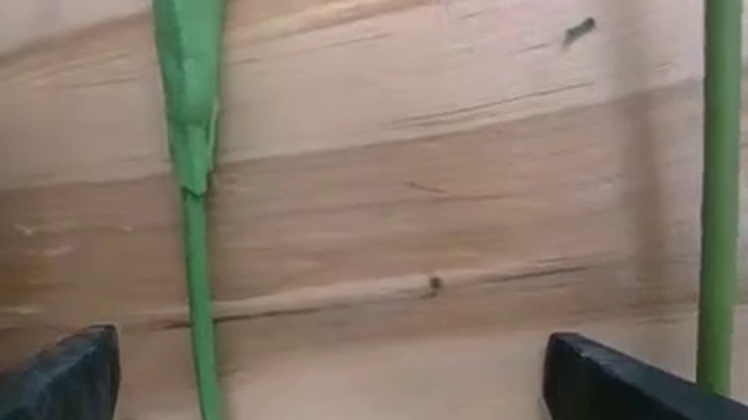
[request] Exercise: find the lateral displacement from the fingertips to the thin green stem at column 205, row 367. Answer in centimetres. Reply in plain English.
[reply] For the thin green stem at column 205, row 367: 2.5 cm to the left.
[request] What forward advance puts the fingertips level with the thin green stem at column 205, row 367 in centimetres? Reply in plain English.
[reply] Still 0.9 cm.
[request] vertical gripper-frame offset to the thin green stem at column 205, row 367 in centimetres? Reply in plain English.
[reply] Moving 0.6 cm down aligns it.
